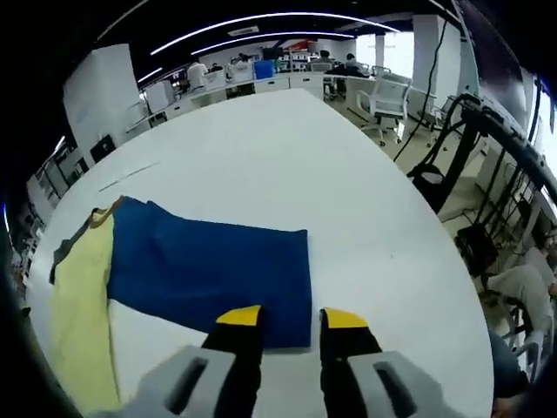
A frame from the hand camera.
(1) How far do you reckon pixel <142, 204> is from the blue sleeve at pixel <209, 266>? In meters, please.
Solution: 0.202m
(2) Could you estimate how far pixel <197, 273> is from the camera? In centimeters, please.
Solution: 14.9cm
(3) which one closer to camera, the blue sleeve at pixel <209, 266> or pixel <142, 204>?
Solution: The blue sleeve at pixel <209, 266>
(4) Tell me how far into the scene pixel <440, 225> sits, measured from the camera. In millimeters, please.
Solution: 159mm
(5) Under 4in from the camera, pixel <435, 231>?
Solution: No
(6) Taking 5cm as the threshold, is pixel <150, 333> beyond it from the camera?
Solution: Yes
